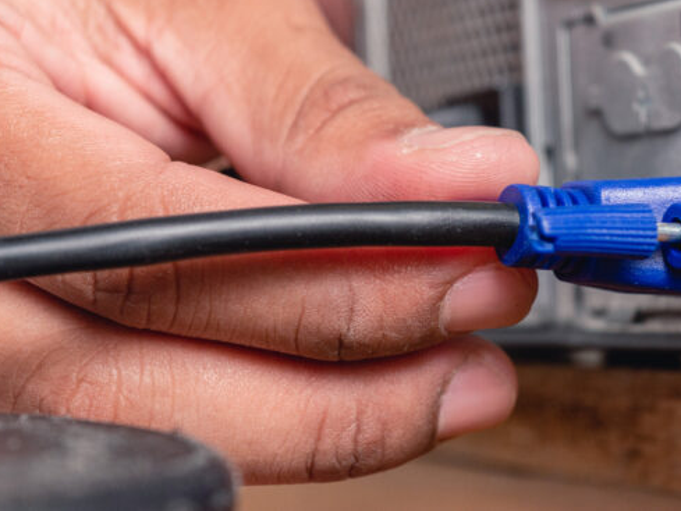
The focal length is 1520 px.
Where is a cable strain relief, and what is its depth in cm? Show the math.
Pixel: (528, 229)
Opposite edges: (525, 266), (548, 187)
Apparent size = √((548 - 525)² + (266 - 187)²) = 82 px
Real size ≈ 1.1 cm
Depth = focal length × real size / apparent size = 1520 × 1.1 / 82 = 20.4 cm
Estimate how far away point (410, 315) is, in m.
0.214
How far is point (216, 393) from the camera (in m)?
0.223
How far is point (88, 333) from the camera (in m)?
0.224
